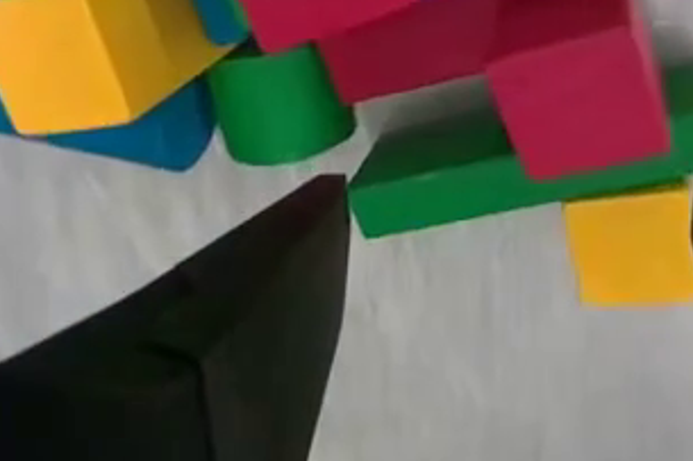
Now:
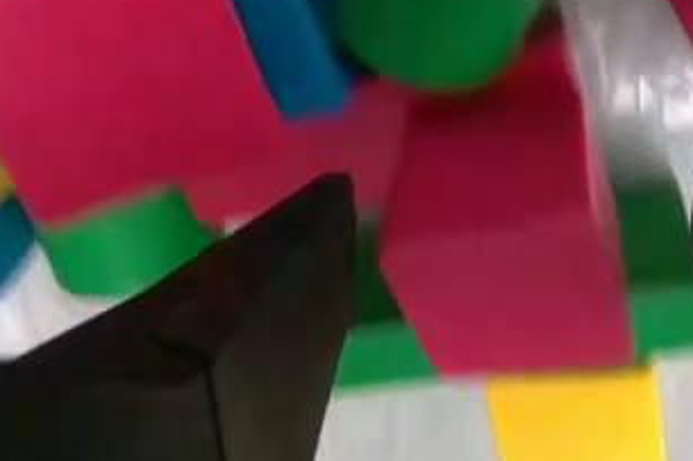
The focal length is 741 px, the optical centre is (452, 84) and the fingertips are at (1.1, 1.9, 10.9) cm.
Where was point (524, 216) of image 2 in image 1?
[588, 32]
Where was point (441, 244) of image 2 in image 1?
[532, 56]
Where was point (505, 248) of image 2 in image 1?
[575, 57]
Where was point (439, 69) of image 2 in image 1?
out of view
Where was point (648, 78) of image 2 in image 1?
out of view
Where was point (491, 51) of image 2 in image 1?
out of view
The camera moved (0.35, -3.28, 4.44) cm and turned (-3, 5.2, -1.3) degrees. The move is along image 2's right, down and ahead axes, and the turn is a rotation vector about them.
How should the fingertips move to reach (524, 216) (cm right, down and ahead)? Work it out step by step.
Match in image 1: (588, 32)
Lens distortion: small
Corrected for the turn = (588, 32) rotated by (3, -5.2, 1.3) degrees = (521, -4)
Disparity in y = -4 - 216 = -220 px
Pixels from centre = -4 - 84 = -88 px
Depth = (focal length * move down - pixels from centre * move ahead) / disparity = (741 * (-3.28) - (-88) * 4.44) / (-220) = (-2430.48 - (-390.72)) / (-220) = -2039.76 / (-220) = 9.3 cm
Right of the camera = (x - centre x) * depth / focal length = (524 - 452) * 9.3 / 741 = 0.9 cm
Down from the camera = (y - centre y) * depth / focal length = (216 - 84) * 9.3 / 741 = 1.7 cm
Offset = (right, down, depth) - fingertips = (0.9, 1.7, 9.3) - (1.1, 1.9, 10.9) = (-0.2, -0.2, -1.6) cm
Would the fingertips close on that exact spot? yes
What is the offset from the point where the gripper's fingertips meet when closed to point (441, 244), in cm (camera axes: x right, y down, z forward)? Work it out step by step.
Match in image 1: (532, 56)
Lens distortion: small
Corrected for the turn = (532, 56) rotated by (3, -5.2, 1.3) degrees = (466, 18)
Disparity in y = 18 - 244 = -226 px
Pixels from centre = 18 - 84 = -66 px
Depth = (focal length * move down - pixels from centre * move ahead) / disparity = (741 * (-3.28) - (-66) * 4.44) / (-226) = (-2430.48 - (-293.04)) / (-226) = -2137.44 / (-226) = 9.5 cm
Right of the camera = (x - centre x) * depth / focal length = (441 - 452) * 9.5 / 741 = -0.1 cm
Down from the camera = (y - centre y) * depth / focal length = (244 - 84) * 9.5 / 741 = 2.1 cm
Offset = (right, down, depth) - fingertips = (-0.1, 2.1, 9.5) - (1.1, 1.9, 10.9) = (-1.2, 0.2, -1.4) cm
Would the fingertips close on that exact spot? yes
